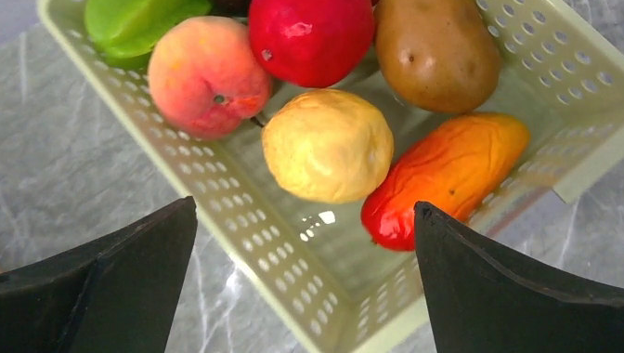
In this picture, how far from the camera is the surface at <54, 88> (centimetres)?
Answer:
That's 34.3 centimetres.
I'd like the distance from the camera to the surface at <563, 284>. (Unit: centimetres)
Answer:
7.3 centimetres.
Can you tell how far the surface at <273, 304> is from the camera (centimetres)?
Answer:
21.5 centimetres.
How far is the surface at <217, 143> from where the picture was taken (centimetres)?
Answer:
Around 30.5 centimetres.
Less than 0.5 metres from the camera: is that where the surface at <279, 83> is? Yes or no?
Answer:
yes
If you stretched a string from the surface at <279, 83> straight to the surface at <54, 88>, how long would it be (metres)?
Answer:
It comes to 0.205 metres.
